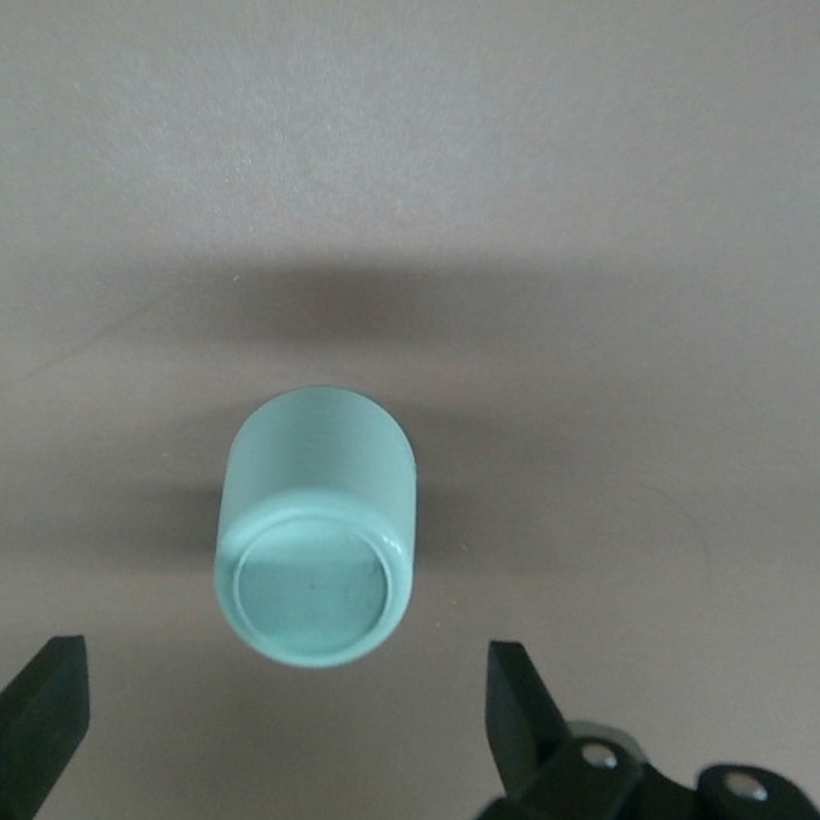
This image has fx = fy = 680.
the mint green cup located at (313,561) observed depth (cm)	19.2
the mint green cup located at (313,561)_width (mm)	57
